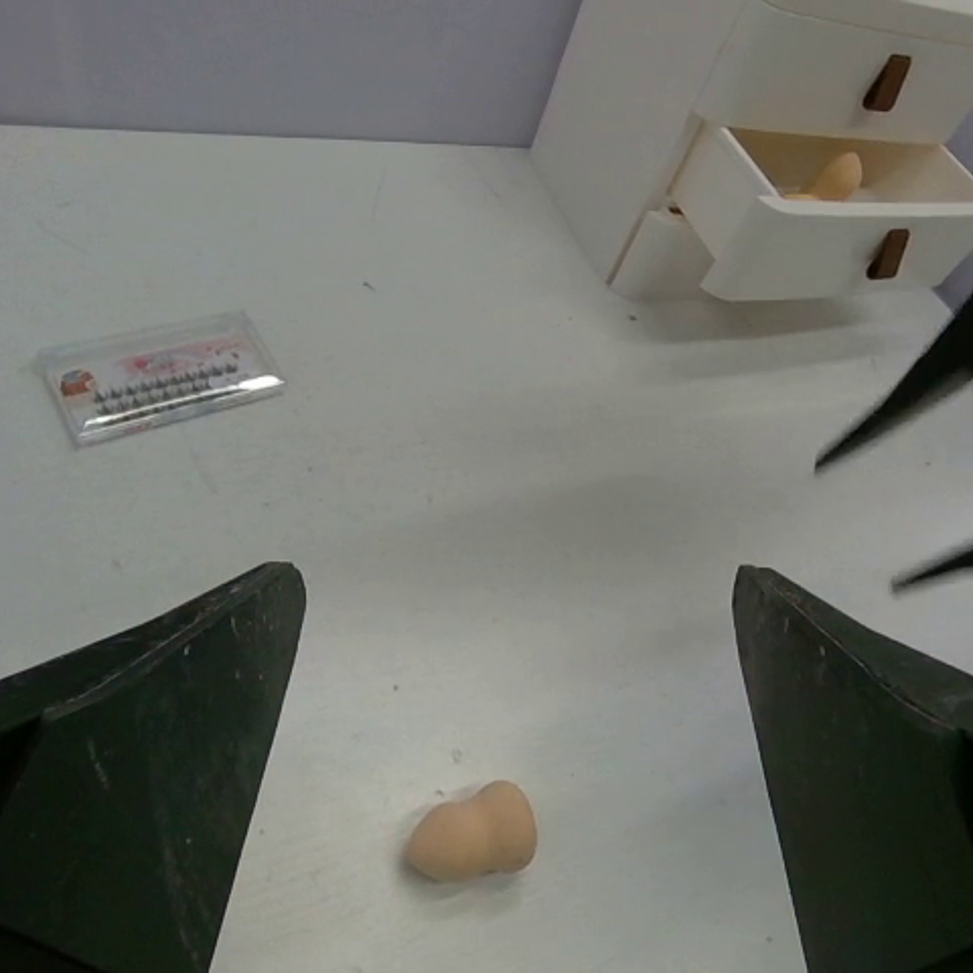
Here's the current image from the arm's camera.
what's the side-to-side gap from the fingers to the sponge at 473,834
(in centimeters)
Roughly 2.4 cm left for the sponge at 473,834.
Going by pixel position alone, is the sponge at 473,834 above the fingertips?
No.
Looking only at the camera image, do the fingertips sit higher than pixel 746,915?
Yes.
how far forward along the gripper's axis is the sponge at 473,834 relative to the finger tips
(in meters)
Looks like 0.020 m.
